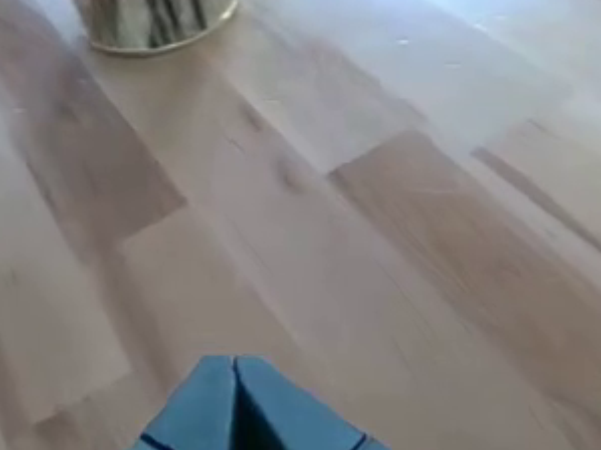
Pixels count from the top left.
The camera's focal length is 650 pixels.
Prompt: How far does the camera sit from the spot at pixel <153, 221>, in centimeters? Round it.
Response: about 22 centimeters

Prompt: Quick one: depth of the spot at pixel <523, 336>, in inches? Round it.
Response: about 7 inches

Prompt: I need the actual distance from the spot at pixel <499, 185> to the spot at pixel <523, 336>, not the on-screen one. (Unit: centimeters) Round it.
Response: about 5 centimeters

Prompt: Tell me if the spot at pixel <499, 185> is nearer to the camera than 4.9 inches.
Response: no

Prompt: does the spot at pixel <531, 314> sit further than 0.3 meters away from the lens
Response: no

